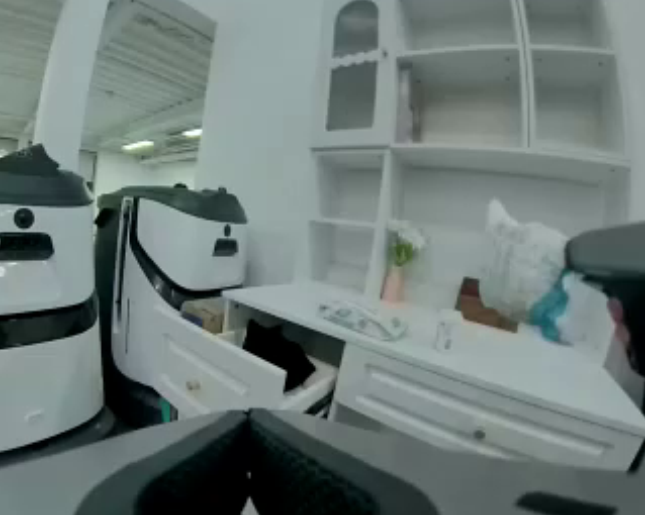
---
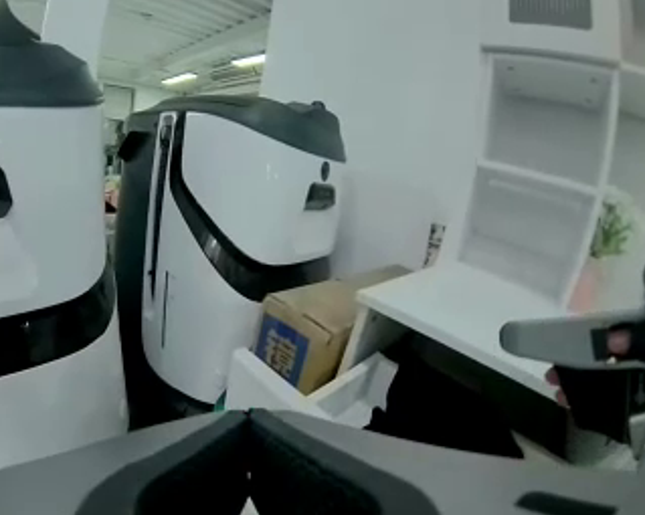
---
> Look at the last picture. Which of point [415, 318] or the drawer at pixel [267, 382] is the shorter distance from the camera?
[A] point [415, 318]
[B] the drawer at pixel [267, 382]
[B] the drawer at pixel [267, 382]
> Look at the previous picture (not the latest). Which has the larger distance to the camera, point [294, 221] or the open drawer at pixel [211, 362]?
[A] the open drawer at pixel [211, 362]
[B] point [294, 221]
[B] point [294, 221]
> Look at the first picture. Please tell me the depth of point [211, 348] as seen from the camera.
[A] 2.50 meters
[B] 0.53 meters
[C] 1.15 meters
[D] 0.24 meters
[B] 0.53 meters
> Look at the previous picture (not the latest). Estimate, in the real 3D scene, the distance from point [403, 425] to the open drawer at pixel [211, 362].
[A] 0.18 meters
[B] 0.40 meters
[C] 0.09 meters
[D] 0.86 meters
[B] 0.40 meters
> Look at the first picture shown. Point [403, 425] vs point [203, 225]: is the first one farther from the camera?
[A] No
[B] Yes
[A] No
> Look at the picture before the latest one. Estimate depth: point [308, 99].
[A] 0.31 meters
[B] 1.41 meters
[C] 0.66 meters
[B] 1.41 meters
